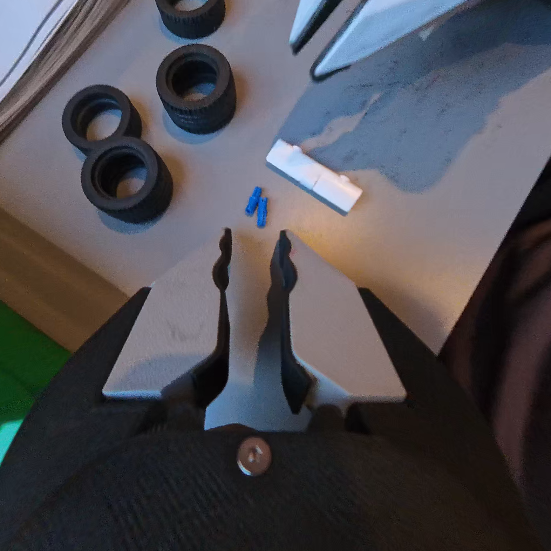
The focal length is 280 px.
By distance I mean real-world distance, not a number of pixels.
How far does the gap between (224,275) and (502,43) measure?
0.220 meters

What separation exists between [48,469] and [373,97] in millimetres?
211

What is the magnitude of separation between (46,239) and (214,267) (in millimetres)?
129

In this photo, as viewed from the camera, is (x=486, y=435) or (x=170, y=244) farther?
(x=170, y=244)

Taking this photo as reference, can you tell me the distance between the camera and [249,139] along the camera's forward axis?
16.5 centimetres

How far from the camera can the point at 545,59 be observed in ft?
0.564

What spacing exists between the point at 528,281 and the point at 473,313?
0.122 feet

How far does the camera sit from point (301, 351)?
75 mm

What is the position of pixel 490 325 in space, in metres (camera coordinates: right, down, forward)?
(0.139, 0.031, 0.199)

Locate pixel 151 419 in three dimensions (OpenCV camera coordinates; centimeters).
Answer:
(-2.8, 3.1, 6.1)

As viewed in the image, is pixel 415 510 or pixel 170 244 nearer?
pixel 415 510

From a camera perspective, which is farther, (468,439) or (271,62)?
(271,62)

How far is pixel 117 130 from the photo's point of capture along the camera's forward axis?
0.490 ft

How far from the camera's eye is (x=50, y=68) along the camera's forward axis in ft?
0.525

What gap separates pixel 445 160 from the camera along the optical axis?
16.5 centimetres

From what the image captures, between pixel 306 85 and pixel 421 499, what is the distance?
19.5 cm

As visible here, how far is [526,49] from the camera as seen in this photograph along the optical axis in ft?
0.567

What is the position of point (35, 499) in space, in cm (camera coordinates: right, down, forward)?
(-4.1, 3.7, 4.7)

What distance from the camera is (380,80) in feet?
0.558

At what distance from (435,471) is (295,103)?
0.182 meters

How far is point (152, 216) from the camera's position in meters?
0.155
